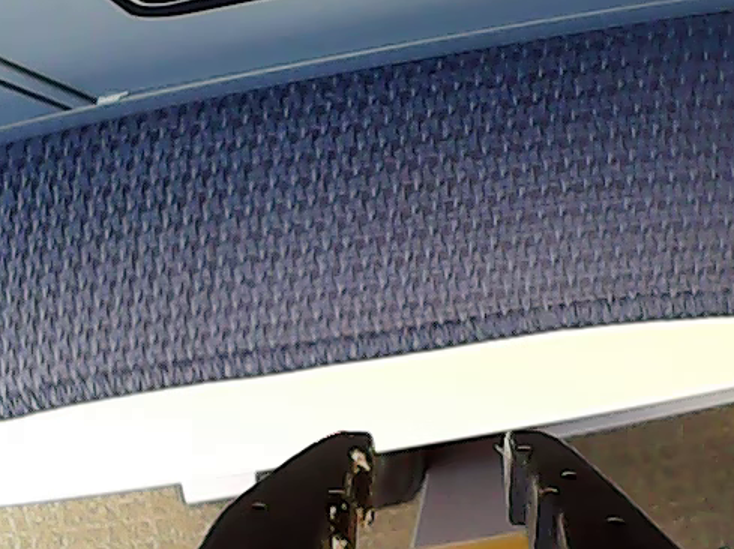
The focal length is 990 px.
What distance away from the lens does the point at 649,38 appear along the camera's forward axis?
237 millimetres

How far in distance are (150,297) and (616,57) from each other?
0.432ft

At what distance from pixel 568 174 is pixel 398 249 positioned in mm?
46

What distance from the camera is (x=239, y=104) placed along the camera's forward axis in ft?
0.807

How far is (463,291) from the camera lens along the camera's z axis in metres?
0.248

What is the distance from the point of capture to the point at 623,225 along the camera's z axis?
24.3 cm

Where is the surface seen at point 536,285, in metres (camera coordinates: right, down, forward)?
(0.043, 0.003, 0.246)

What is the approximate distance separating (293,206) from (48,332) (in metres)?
0.073

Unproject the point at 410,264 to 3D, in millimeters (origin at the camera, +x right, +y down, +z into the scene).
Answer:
(11, -2, 248)

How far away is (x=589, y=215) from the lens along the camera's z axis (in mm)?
243

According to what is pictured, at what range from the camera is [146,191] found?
25.0 centimetres

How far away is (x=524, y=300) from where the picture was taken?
0.811 ft

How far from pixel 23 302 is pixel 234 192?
63 mm

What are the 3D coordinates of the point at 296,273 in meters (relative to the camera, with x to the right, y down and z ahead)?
(-0.018, 0.000, 0.250)

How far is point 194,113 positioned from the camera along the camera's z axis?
24.7cm

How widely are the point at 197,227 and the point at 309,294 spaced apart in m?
0.033

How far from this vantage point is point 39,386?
25.9 centimetres
